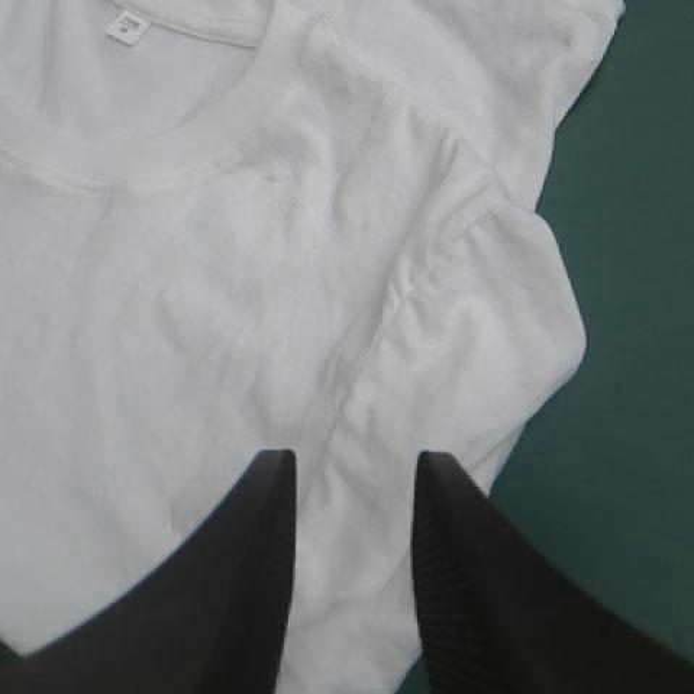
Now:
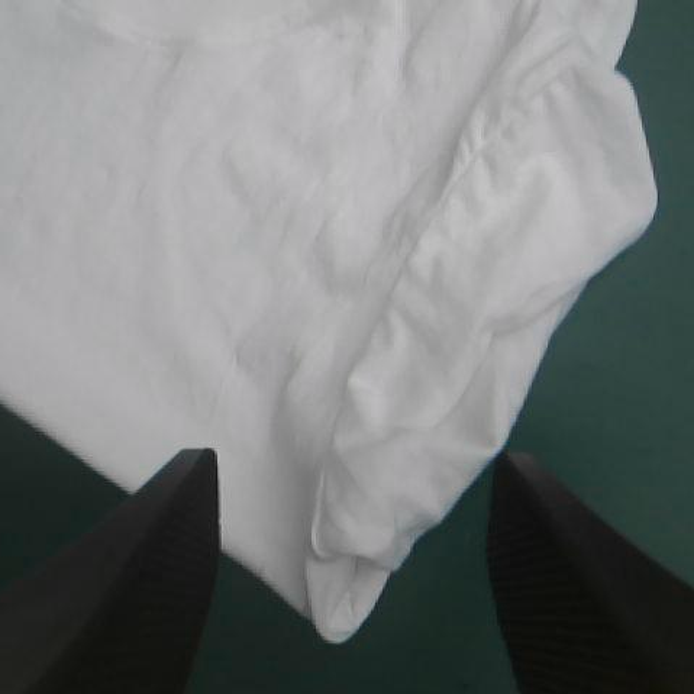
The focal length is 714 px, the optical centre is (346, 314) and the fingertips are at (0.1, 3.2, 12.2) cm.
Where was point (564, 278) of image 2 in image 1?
[500, 425]
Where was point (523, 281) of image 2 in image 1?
[459, 430]
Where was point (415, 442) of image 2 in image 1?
[355, 617]
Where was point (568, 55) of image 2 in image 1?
[487, 198]
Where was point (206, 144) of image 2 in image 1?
[140, 291]
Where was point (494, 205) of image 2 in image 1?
[425, 349]
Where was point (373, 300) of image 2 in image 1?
[310, 452]
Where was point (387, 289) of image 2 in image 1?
[323, 440]
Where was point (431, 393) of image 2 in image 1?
[371, 557]
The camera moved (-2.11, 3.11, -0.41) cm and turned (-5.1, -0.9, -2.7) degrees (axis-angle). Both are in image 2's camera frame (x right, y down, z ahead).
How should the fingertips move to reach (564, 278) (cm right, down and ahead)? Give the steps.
Match in image 1: (500, 425)
Lens distortion: small
Corrected for the turn = (500, 425) rotated by (5.1, 0.9, 2.7) degrees = (506, 368)
Shift in y = 368 - 278 = 90 px
Pixels from centre = 368 - 314 = 54 px
Depth = (focal length × move down - pixels from centre × move ahead) / shift = (714 × 3.11 - 54 × (-0.41)) / 90 = (2220.54 - (-22.14)) / 90 = 2242.68 / 90 = 24.9 cm
Right of the camera = (x - centre x) × depth / focal length = (564 - 346) × 24.9 / 714 = 7.6 cm
Down from the camera = (y - centre y) × depth / focal length = (278 - 314) × 24.9 / 714 = -1.3 cm
From the fingertips = (right, down, depth) - fingertips = (7.6, -1.3, 24.9) - (0.1, 3.2, 12.2) = (7.5, -4.5, 12.7) cm
Between the fingers? no
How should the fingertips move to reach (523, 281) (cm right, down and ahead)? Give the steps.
Match in image 1: (459, 430)
Lens distortion: small
Corrected for the turn = (459, 430) rotated by (5.1, 0.9, 2.7) degrees = (465, 371)
Shift in y = 371 - 281 = 90 px
Pixels from centre = 371 - 314 = 57 px
Depth = (focal length × move down - pixels from centre × move ahead) / shift = (714 × 3.11 - 57 × (-0.41)) / 90 = (2220.54 - (-23.37)) / 90 = 2243.91 / 90 = 24.9 cm
Right of the camera = (x - centre x) × depth / focal length = (523 - 346) × 24.9 / 714 = 6.2 cm
Down from the camera = (y - centre y) × depth / focal length = (281 - 314) × 24.9 / 714 = -1.2 cm
From the fingertips = (right, down, depth) - fingertips = (6.2, -1.2, 24.9) - (0.1, 3.2, 12.2) = (6.1, -4.4, 12.7) cm
Between the fingers? no
